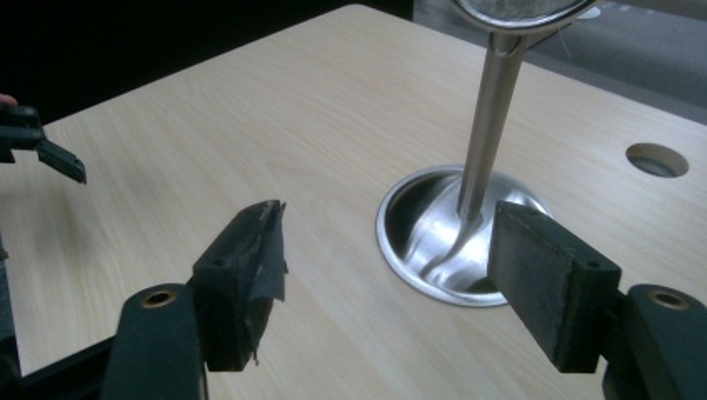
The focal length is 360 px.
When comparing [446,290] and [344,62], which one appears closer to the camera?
[446,290]

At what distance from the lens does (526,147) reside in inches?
14.58

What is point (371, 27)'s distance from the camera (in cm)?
58.0

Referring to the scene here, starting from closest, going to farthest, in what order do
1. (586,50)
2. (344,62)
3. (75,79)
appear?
(344,62)
(75,79)
(586,50)

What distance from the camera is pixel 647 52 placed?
1.753 m

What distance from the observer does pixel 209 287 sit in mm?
67

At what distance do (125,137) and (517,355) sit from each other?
46.8 cm

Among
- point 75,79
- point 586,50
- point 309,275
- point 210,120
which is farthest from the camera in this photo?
point 586,50

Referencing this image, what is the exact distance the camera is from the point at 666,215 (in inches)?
11.91

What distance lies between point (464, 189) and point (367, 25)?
42.0 cm

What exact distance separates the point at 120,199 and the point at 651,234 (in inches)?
19.04

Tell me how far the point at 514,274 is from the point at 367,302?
0.629ft

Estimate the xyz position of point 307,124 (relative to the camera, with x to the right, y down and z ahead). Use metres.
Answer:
(-0.051, -0.089, 0.420)

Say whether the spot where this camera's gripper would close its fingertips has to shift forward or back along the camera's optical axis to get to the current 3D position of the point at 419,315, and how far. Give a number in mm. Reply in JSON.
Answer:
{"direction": "forward", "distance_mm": 147}

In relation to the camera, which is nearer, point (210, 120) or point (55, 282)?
point (55, 282)

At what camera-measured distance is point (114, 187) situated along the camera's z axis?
37.7 cm

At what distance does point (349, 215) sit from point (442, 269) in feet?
0.313

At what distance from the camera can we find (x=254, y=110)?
0.450 meters

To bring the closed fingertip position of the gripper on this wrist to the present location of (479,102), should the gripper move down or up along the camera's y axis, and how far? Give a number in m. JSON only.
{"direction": "up", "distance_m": 0.068}

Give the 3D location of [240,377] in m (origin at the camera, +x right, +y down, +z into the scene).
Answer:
(-0.075, 0.119, 0.243)

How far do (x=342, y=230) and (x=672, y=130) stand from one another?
1.176 feet

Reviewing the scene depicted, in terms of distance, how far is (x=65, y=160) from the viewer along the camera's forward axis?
293 mm

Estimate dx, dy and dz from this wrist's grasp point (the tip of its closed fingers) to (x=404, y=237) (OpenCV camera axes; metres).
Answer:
(0.034, 0.022, 0.185)

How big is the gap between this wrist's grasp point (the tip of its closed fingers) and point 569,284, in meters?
0.055

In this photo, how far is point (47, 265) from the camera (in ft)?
1.041

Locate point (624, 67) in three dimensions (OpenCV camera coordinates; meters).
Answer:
(1.283, -0.629, 1.689)

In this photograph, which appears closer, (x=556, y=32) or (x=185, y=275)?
(x=185, y=275)
